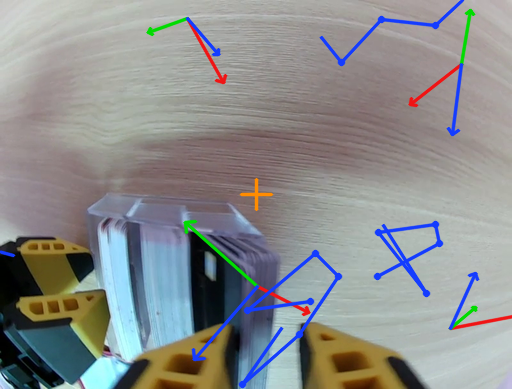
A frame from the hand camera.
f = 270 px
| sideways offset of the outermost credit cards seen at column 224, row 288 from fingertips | left by 1.8 centimeters |
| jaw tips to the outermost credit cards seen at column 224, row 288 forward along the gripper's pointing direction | 1.4 centimeters |
